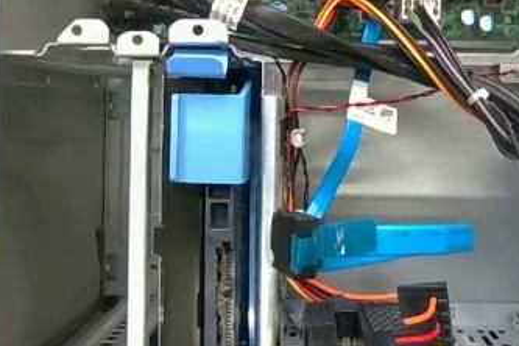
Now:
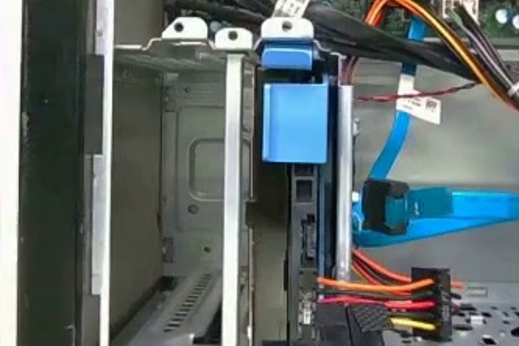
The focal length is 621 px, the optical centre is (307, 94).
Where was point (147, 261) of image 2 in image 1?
[81, 281]
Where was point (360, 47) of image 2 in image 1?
[307, 51]
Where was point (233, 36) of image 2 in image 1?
[137, 41]
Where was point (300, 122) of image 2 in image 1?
[211, 137]
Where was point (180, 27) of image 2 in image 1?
[78, 30]
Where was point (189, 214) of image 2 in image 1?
hidden
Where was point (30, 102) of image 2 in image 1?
out of view
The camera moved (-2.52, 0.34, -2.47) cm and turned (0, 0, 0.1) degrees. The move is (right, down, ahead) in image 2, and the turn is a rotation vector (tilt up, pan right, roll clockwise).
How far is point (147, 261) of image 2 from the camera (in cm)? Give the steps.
In image 1: (81, 281)
Lens distortion: small
Corrected for the turn = (81, 281) rotated by (0, 0, -0.1) degrees = (81, 281)
Shift in x = 81 - 147 = -66 px
Pixels from centre = 81 - 307 = -226 px
Depth = (focal length * move right - pixels from centre * move ahead) / shift = (621 * (-2.52) - (-226) * (-2.47)) / (-66) = (-1564.92 - 558.22) / (-66) = -2123.14 / (-66) = 32.2 cm
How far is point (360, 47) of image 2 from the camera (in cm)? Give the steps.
In image 1: (307, 51)
Lens distortion: small
Corrected for the turn = (307, 51) rotated by (0, 0, -0.1) degrees = (307, 51)
Shift in x = 307 - 360 = -53 px
Pixels from centre = 307 - 307 = 0 px
Depth = (focal length * move right - pixels from centre * move ahead) / shift = (621 * (-2.52) - 0 * (-2.47)) / (-53) = (-1564.92 - 0) / (-53) = -1564.92 / (-53) = 29.5 cm
